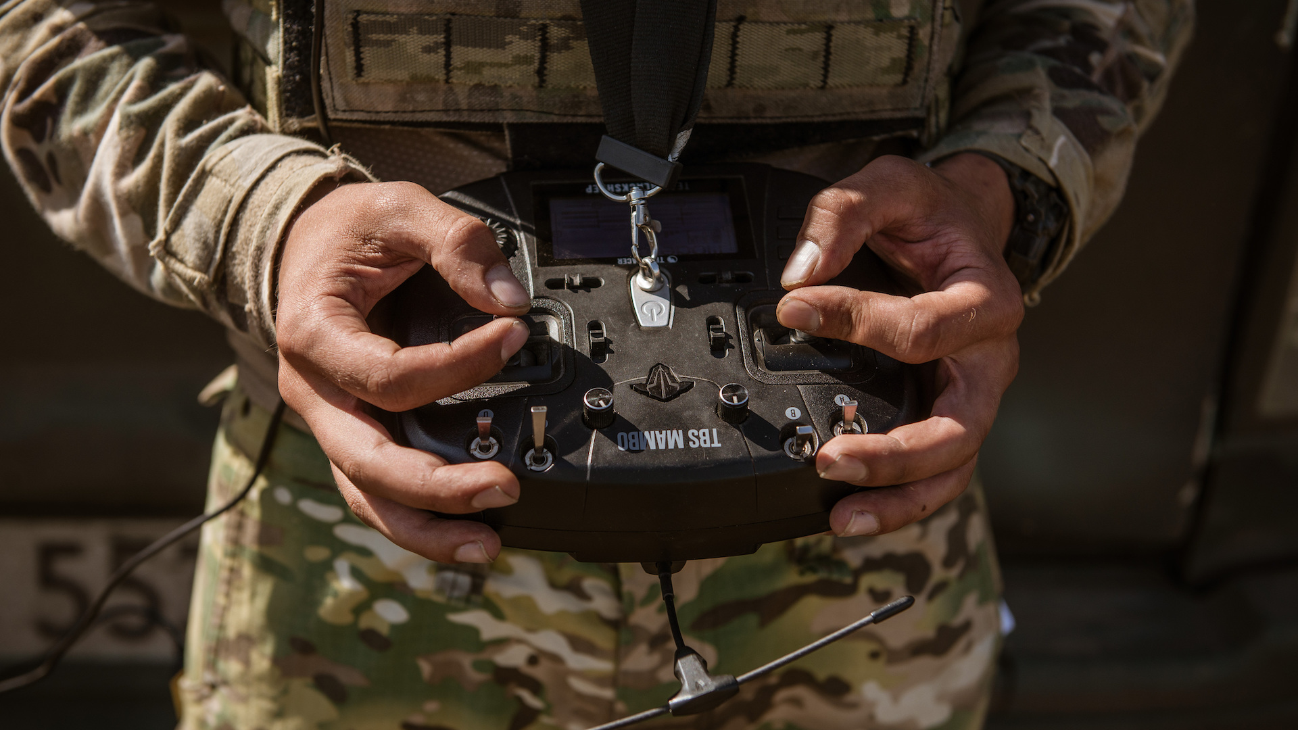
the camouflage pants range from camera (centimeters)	45.8
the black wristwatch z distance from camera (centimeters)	44.8
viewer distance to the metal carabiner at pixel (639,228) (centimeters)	39.0
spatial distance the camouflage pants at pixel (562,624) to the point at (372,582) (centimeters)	7.7
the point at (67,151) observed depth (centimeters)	43.2
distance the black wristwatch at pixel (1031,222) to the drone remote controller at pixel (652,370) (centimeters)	17.5
